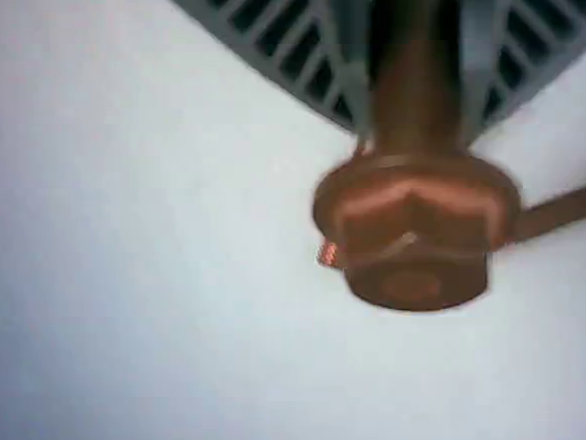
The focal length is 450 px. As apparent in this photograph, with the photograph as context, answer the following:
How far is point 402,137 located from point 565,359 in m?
0.268

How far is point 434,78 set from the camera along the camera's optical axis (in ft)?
0.261

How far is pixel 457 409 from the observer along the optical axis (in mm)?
285

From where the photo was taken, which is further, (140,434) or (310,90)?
(140,434)

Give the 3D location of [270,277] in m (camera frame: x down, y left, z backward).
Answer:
(0.039, 0.015, -0.307)

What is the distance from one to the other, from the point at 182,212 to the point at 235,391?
5.03 inches

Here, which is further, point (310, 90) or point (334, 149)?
point (334, 149)

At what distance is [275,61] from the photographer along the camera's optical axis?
0.075 metres

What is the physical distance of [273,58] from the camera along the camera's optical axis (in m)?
0.074

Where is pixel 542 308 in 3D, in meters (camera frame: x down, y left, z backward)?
(0.054, -0.153, -0.276)

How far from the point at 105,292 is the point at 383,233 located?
0.986 feet

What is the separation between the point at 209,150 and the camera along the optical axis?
0.314 meters

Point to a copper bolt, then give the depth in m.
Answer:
[414,232], 0.068 m

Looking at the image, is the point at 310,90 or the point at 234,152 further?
the point at 234,152

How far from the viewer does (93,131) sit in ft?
1.083

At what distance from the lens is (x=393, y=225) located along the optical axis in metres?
0.070

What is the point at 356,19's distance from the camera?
0.072m

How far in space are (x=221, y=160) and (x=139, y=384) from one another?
168 millimetres
